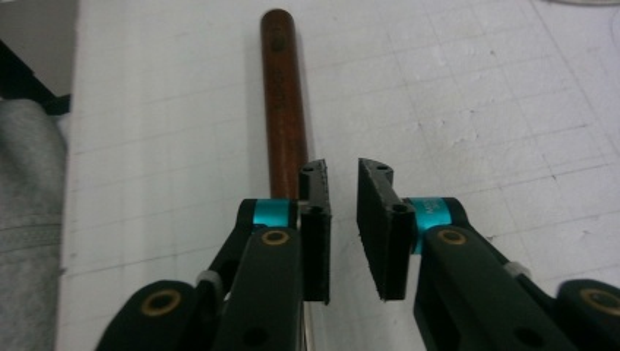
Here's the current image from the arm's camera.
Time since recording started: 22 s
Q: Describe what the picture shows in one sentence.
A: An open black gripper with teal bands is over a white surface marked with faint grid lines, with a brown rod-shaped handle lying beyond and partly behind its left jaw.
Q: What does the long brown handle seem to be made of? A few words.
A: Dark brown wood
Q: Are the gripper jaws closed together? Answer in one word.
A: No
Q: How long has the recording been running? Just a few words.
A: 22 seconds
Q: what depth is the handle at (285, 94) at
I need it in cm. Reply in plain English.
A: The camera is 14.3 cm from the handle at (285, 94).
